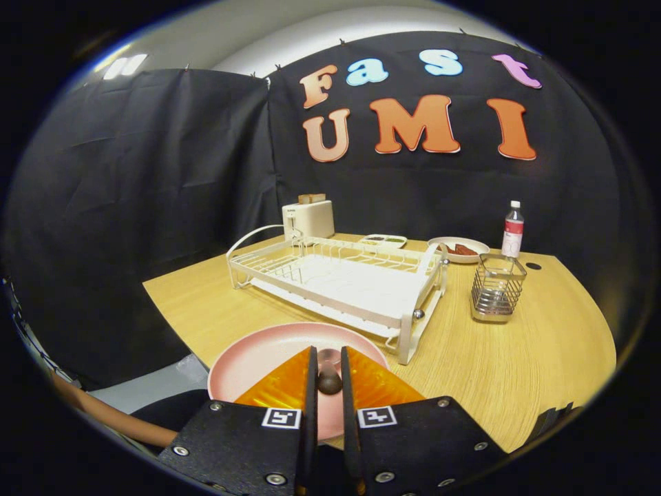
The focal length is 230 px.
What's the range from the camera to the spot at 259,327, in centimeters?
Roughly 33.6 centimeters from the viewpoint.

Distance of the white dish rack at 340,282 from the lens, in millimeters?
That's 467 millimeters.

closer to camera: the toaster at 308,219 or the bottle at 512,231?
The bottle, it seems.

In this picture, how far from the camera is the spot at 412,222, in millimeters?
It's roughly 847 millimeters from the lens.

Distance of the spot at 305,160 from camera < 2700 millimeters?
yes

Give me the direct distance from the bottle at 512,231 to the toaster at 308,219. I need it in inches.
Close to 24.7 inches.

